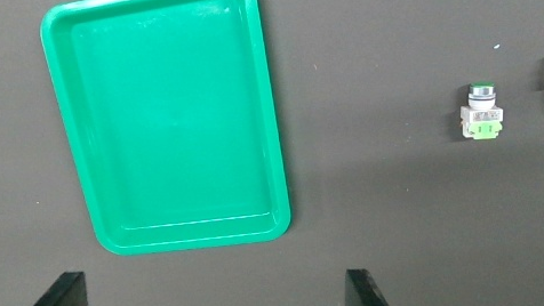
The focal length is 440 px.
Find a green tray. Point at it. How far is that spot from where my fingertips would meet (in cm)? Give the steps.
Where the fingertips would meet: pixel (217, 300), depth ≈ 16.4 cm
Green tray: pixel (159, 67), depth ≈ 55.2 cm
Forward = object depth - fingertip depth = 55.2 - 16.4 = 38.8 cm
Right of the fingertips ≈ -9.7 cm
Down from the fingertips ≈ -14.3 cm
Straight-line distance = sqrt(forward^2 + right^2 + down^2) = sqrt(38.8^2 + (-9.7)^2 + (-14.3)^2) = 42.5 cm
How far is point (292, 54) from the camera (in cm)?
53.4
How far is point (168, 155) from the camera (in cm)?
58.3
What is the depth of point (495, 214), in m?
0.56
